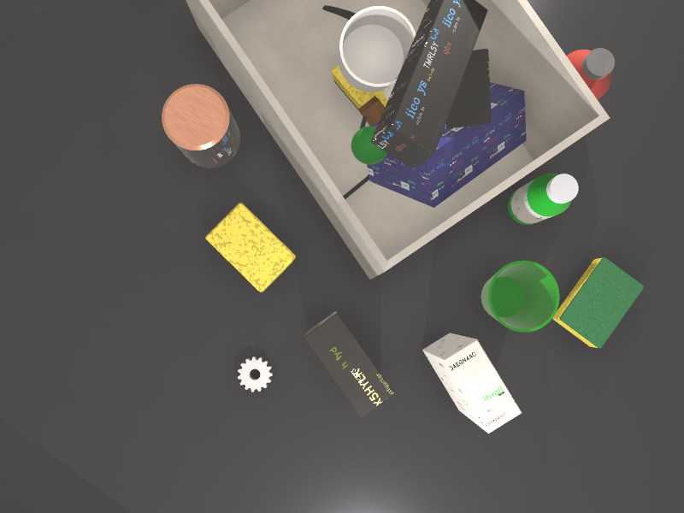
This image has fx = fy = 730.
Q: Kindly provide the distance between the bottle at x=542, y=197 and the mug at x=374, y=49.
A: I'd say 255mm.
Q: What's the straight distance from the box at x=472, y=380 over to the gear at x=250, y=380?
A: Roughly 281mm.
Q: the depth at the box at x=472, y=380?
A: About 733mm from the camera.
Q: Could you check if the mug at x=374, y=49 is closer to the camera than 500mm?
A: No.
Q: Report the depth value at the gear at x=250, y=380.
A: The camera is 876mm from the gear at x=250, y=380.
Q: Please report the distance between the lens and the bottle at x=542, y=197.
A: 794mm.
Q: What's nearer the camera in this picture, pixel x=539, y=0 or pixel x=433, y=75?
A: Going with pixel x=433, y=75.
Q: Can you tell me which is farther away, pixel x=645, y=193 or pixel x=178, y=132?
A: It's pixel x=645, y=193.
